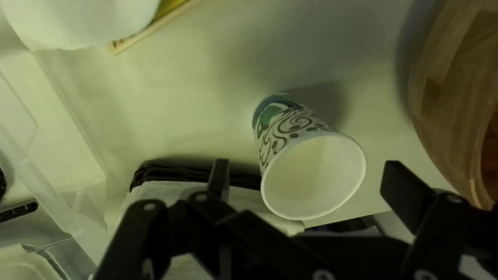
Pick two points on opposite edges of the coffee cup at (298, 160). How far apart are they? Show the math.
Physical span: about 8.4 cm
Endpoints: (267, 207), (325, 121)
Apparent span = sqrt((325 - 267)^2 + (207 - 121)^2) = 104 px
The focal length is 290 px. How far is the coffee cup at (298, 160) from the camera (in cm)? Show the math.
Depth = focal length * physical span / apparent span = 290 * 8.4 / 104 = 23.4 cm
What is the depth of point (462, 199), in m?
0.11
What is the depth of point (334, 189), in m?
0.25
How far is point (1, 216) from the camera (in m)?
0.30
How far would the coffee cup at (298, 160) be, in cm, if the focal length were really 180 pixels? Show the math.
Depth = focal length * physical span / apparent span = 180 * 8.4 / 104 = 14.5 cm
